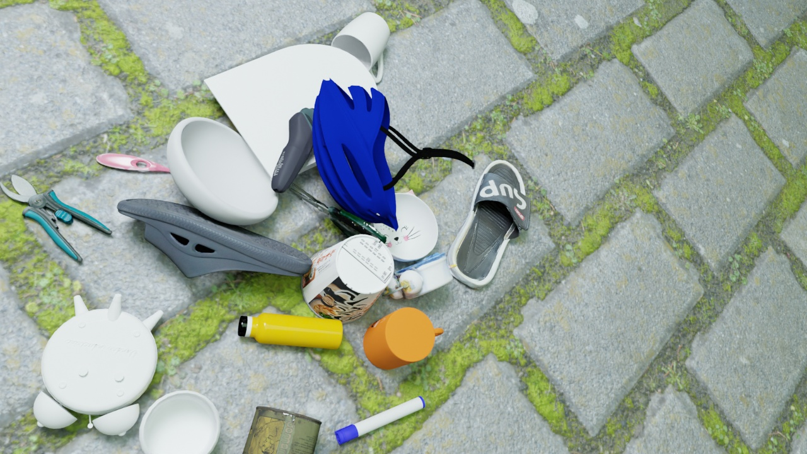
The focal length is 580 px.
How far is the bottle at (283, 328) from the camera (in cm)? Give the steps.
Edge pixels: (238, 325), (342, 335)
True span: about 15.0 cm
Span in pixels = sqrt((342 - 238)^2 + (335 - 325)^2) = 104 px
Depth = focal length * true span / span in pixels = 580 * 15.0 / 104 = 83.7 cm
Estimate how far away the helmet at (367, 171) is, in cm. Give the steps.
Edge pixels: (322, 81), (473, 166)
True span: about 25.5 cm
Span in pixels = sqrt((473 - 322)^2 + (166 - 81)^2) = 173 px
Depth = focal length * true span / span in pixels = 580 * 25.5 / 173 = 85.5 cm
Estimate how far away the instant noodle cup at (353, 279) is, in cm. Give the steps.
Edge pixels: (302, 276), (393, 276)
True span: about 13.3 cm
Span in pixels = 393 - 302 = 91 px
Depth = focal length * true span / span in pixels = 580 * 13.3 / 91 = 84.8 cm
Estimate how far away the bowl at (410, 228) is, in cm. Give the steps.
Edge pixels: (395, 194), (432, 251)
True span: about 11.1 cm
Span in pixels = sqrt((432 - 395)^2 + (251 - 194)^2) = 68 px
Depth = focal length * true span / span in pixels = 580 * 11.1 / 68 = 94.7 cm
